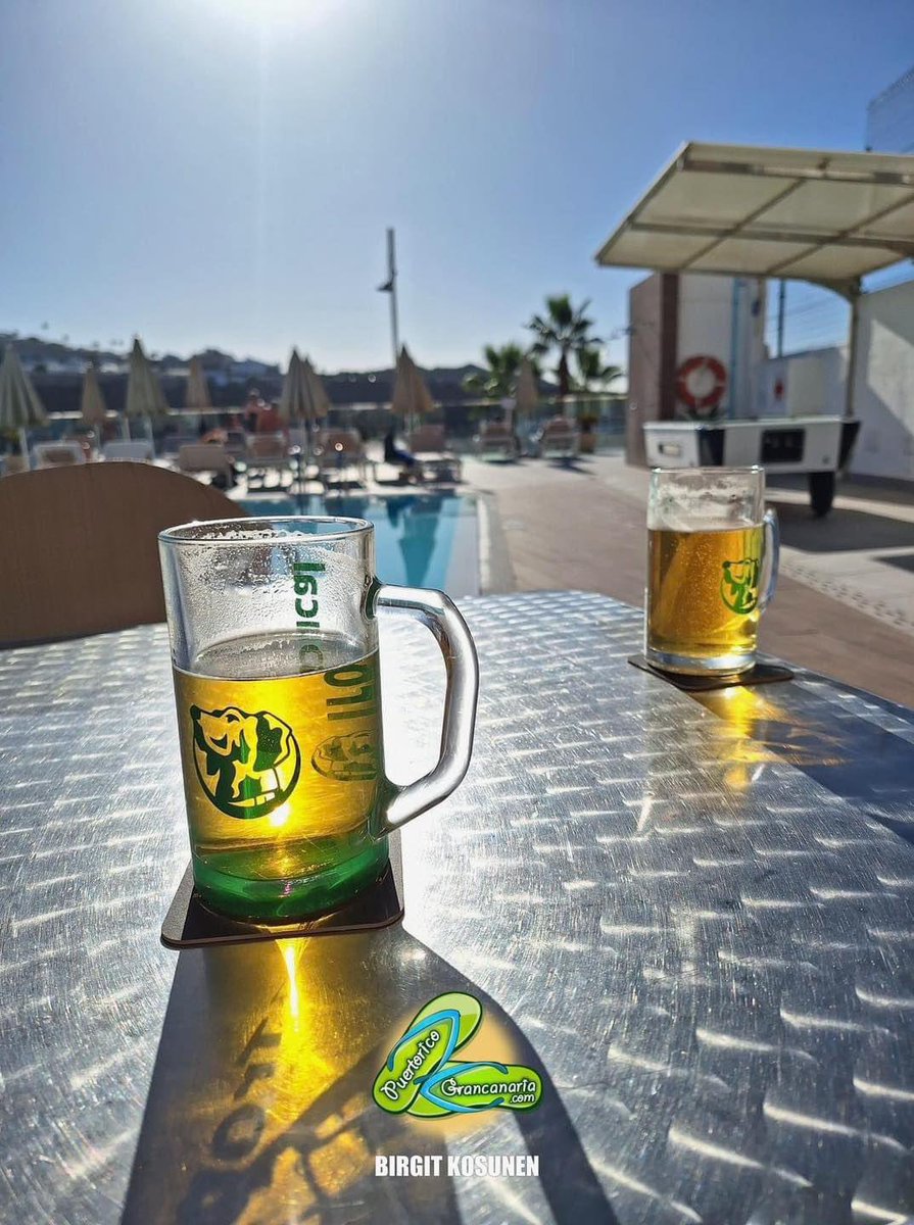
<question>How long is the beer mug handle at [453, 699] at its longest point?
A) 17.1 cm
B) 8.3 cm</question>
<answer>B</answer>
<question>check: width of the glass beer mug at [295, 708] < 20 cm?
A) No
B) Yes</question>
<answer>B</answer>
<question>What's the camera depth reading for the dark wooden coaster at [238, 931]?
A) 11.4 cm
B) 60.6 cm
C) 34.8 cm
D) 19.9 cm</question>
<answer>C</answer>
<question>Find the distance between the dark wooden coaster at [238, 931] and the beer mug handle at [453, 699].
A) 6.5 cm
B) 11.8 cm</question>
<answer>B</answer>
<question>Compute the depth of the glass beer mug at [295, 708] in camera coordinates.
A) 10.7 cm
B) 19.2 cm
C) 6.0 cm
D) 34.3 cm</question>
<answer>D</answer>
